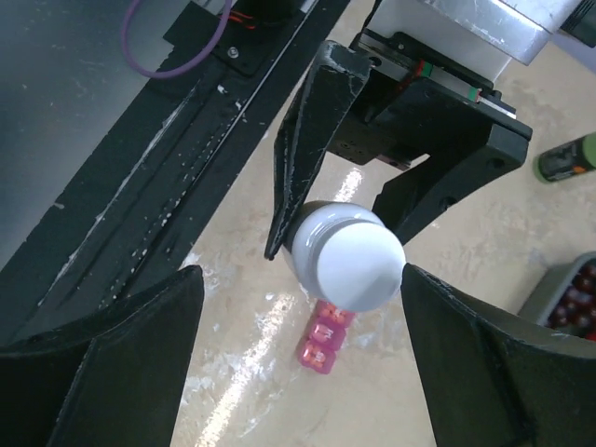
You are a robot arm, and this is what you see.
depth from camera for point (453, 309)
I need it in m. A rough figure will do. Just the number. 0.10
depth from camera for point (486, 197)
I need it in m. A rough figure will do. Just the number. 0.53
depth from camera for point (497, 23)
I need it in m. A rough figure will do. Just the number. 0.10
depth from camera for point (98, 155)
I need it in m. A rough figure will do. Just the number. 0.41
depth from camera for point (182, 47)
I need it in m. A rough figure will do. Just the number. 0.45
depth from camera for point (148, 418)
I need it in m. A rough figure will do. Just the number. 0.10
